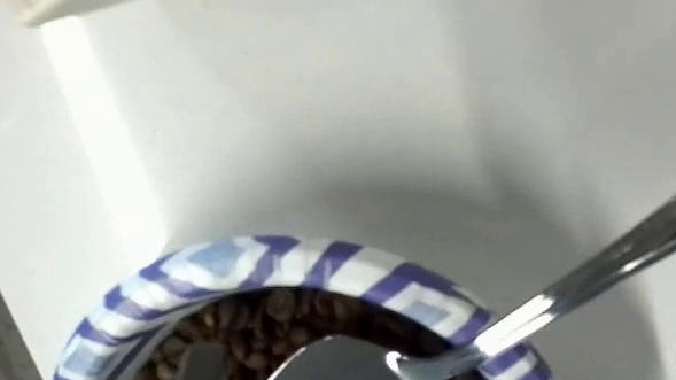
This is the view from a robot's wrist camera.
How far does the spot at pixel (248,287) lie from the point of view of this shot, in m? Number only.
0.198

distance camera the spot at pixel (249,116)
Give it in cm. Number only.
22.5

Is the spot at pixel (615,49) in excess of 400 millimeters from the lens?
no

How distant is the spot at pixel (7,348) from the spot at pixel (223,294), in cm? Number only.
128.2

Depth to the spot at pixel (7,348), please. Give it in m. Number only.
1.349

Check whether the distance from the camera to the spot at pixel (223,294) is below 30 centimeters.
yes

